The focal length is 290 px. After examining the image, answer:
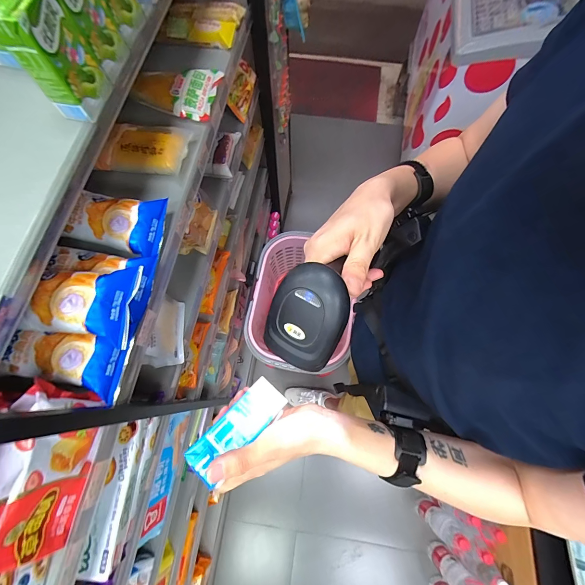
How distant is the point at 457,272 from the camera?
0.27 meters

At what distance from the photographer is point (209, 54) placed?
0.65 metres

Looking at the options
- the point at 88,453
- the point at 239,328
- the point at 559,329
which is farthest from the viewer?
the point at 239,328

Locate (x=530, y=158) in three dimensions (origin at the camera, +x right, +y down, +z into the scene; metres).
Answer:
(0.171, -0.096, 0.211)

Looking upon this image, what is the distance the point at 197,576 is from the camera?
3.337 feet

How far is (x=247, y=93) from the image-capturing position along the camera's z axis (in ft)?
2.62

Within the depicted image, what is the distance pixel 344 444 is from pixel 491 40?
61.67 inches

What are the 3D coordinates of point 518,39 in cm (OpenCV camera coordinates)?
(85.2, -95.1, 110.7)

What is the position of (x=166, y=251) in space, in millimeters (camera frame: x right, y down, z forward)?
(-209, -67, 487)

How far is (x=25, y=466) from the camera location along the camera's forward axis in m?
0.31

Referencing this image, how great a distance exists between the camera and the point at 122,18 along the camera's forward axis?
0.38 m

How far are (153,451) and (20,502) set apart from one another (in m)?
0.25

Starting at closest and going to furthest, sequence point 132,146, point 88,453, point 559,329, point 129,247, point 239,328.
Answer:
point 559,329 → point 88,453 → point 129,247 → point 132,146 → point 239,328

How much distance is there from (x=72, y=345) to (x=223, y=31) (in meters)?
0.70

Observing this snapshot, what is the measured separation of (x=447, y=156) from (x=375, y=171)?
2.00m

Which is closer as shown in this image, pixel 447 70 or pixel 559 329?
pixel 559 329

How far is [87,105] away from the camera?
351mm

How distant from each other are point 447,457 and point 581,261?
25.8 cm

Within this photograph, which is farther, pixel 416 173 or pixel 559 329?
pixel 416 173

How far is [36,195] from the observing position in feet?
1.12

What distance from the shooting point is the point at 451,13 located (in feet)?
4.49

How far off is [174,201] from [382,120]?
226.6cm

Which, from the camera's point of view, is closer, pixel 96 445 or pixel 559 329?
pixel 559 329
